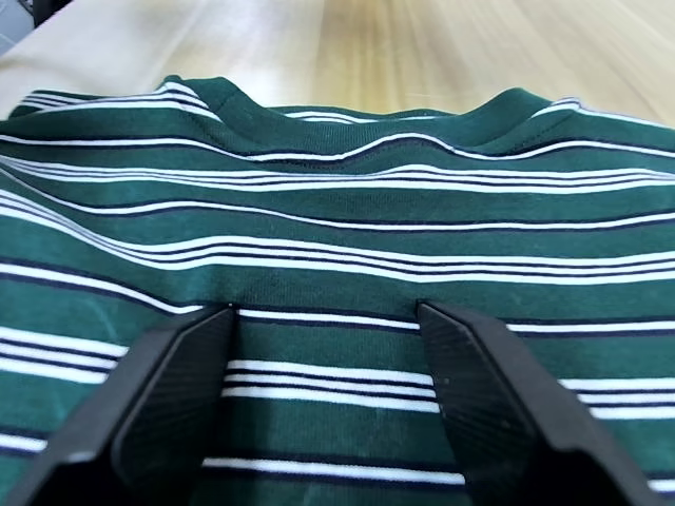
Could you estimate how far the spot at (315, 61) is from the camera?
201 mm.
Please compute the straight-line distance between the spot at (315, 61) and the spot at (403, 347).
189 mm.
Depth reading at the spot at (14, 307)?
81 mm.
What's the 3D distance the spot at (14, 307) to the spot at (582, 218)?
182 mm.
Looking at this photo, would you say the spot at (222, 86) is nearer to the camera than the spot at (146, 216)?
No.
